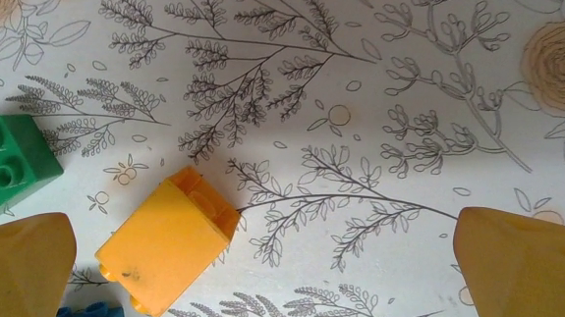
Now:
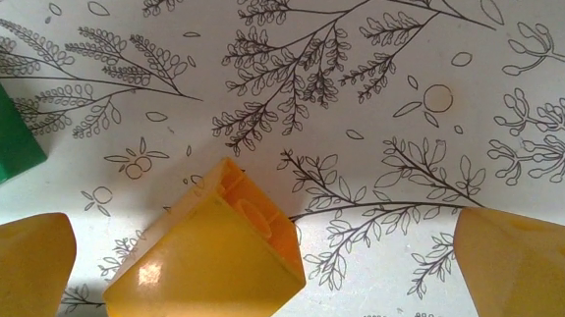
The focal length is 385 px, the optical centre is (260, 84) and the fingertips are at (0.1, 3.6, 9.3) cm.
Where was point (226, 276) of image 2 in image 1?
[177, 240]
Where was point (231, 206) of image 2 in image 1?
[179, 189]
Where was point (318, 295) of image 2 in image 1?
[262, 271]
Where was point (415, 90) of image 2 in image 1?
[321, 110]
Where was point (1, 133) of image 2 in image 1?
[33, 154]
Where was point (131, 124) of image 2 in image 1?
[121, 144]
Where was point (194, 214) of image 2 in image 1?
[152, 195]
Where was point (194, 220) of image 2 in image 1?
[154, 199]
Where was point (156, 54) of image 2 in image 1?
[138, 94]
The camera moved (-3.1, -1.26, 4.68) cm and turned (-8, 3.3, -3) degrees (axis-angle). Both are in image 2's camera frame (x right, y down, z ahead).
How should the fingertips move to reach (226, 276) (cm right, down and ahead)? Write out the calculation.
Same point in image 1: (177, 240)
Lens distortion: small
Without the rotation = (177, 240) rotated by (8, -3.3, 3) degrees = (151, 177)
Disparity in y = 177 - 276 = -99 px
Pixels from centre = 177 - 84 = 93 px
Depth = (focal length · move down - pixels from centre · move ahead) / disparity = (385 · (-1.26) - 93 · 4.68) / (-99) = (-485.1 - 435.24) / (-99) = -920.34 / (-99) = 9.3 cm
Right of the camera = (x - centre x) · depth / focal length = (226 - 260) · 9.3 / 385 = -0.8 cm
Down from the camera = (y - centre y) · depth / focal length = (276 - 84) · 9.3 / 385 = 4.6 cm
From the fingertips = (right, down, depth) - fingertips = (-0.8, 4.6, 9.3) - (0.1, 3.6, 9.3) = (-0.9, 1.0, 0.0) cm
Would the fingertips close on that exact spot? yes
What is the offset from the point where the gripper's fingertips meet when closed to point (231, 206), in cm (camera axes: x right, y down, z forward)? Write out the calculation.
Same point in image 1: (179, 189)
Lens distortion: small
Without the rotation = (179, 189) rotated by (8, -3.3, 3) degrees = (154, 129)
Disparity in x = 154 - 231 = -77 px
Pixels from centre = 154 - 260 = -106 px
Depth = (focal length · move right - pixels from centre · move ahead) / disparity = (385 · (-3.1) - (-106) · 4.68) / (-77) = (-1193.5 - (-496.08)) / (-77) = -697.42 / (-77) = 9.1 cm
Right of the camera = (x - centre x) · depth / focal length = (231 - 260) · 9.1 / 385 = -0.7 cm
Down from the camera = (y - centre y) · depth / focal length = (206 - 84) · 9.1 / 385 = 2.9 cm
From the fingertips = (right, down, depth) - fingertips = (-0.7, 2.9, 9.1) - (0.1, 3.6, 9.3) = (-0.8, -0.7, -0.2) cm
Would the fingertips close on that exact spot? yes
